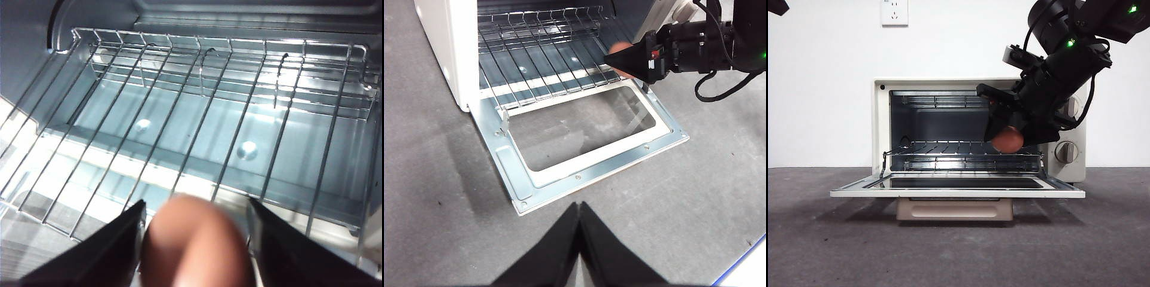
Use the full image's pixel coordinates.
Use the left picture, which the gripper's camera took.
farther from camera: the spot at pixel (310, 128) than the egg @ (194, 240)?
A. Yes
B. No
A. Yes
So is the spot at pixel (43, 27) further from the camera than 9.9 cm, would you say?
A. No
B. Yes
B. Yes
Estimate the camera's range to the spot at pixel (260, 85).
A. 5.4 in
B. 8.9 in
B. 8.9 in
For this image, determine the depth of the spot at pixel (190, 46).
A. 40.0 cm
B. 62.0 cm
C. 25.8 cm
C. 25.8 cm
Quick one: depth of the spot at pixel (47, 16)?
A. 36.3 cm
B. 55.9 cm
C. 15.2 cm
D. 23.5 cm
D. 23.5 cm
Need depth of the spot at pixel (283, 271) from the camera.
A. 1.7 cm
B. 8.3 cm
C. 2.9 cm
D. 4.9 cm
B. 8.3 cm
